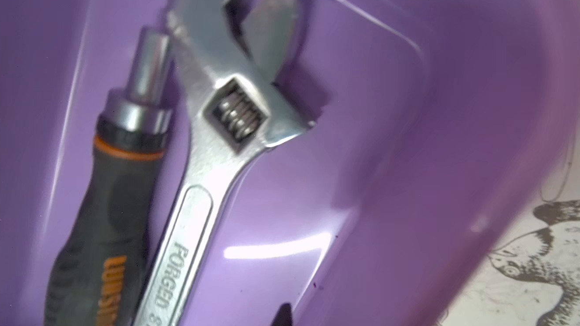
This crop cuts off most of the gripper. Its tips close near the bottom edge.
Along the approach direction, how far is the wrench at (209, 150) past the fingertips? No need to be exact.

35 mm.

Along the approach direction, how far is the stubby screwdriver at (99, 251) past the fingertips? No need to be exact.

23 mm.

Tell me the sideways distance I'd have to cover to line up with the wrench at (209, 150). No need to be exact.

Left by 45 mm.

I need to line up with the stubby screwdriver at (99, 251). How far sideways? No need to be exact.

Left by 89 mm.

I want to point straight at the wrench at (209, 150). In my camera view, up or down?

Up.

